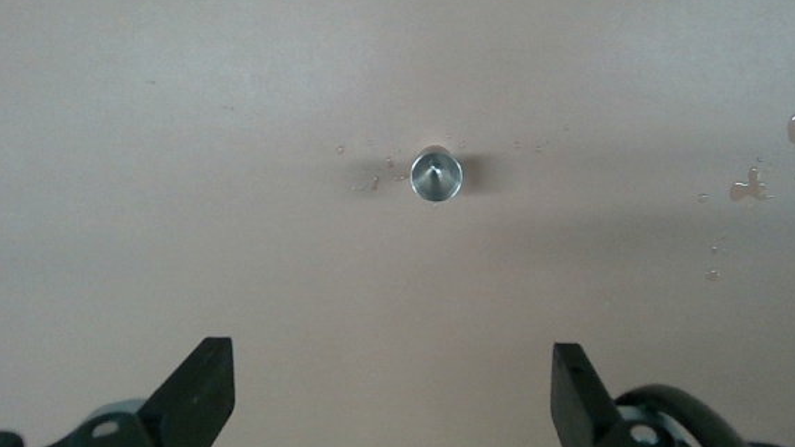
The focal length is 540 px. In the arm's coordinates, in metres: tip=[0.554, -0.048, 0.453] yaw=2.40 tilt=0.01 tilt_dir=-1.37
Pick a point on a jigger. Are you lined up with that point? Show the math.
Jigger: pixel (433, 175)
Where the gripper would land: (423, 187)
Error right in the picture ≈ 0.012 m
Error up in the picture ≈ 0.026 m
Picture right, in the arm's axes = (cos(yaw), sin(yaw)) = (cos(2.40), sin(2.40)) = (-0.737, 0.675)
Picture up, in the arm's axes = (-sin(yaw), cos(yaw)) = (-0.675, -0.737)
Move = error right * picture right + error up * picture up = 0.012 * (-0.737, 0.675) + 0.026 * (-0.675, -0.737) = (-0.026, -0.011) m
Goal = tip + move = (0.554, -0.048) + (-0.026, -0.011) = (0.528, -0.059) m
Length of the move = sqrt((-0.026)^2 + (-0.011)^2) = 0.028 m
Lined up (within 0.02 m)? 0.028 >= 0.02, so no
